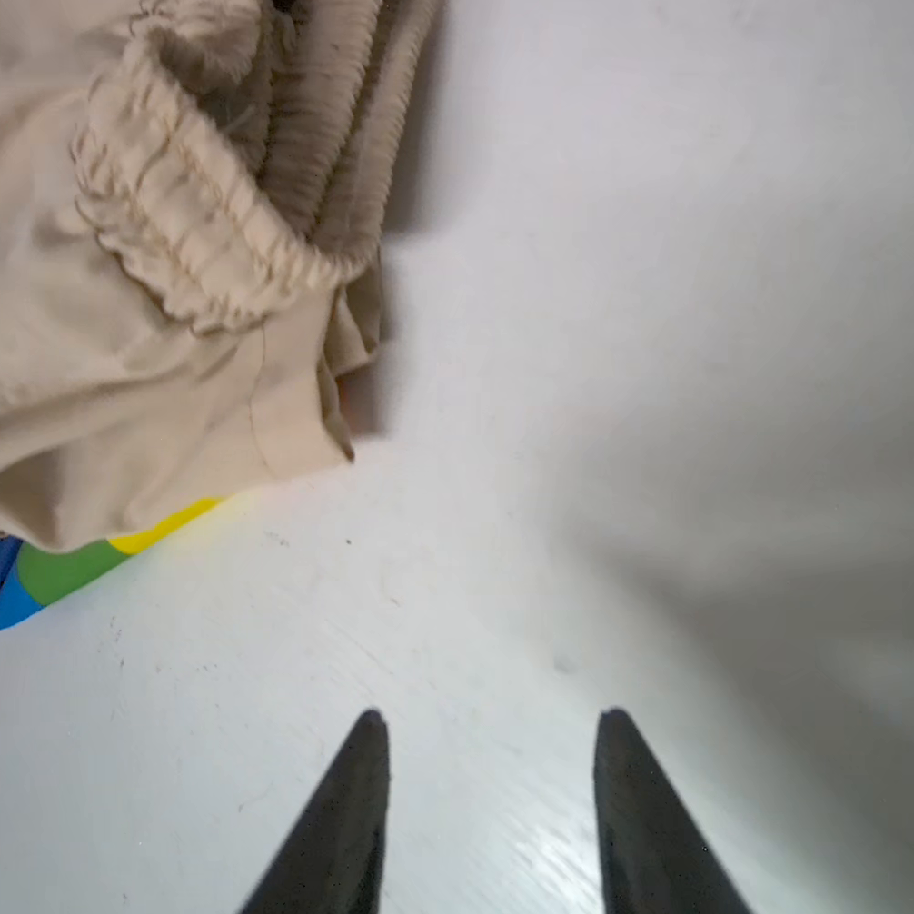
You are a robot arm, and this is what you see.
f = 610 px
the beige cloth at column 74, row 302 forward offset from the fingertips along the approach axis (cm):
8
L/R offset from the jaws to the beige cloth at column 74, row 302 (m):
0.10 left
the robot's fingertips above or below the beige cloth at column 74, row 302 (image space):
below
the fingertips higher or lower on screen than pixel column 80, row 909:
higher
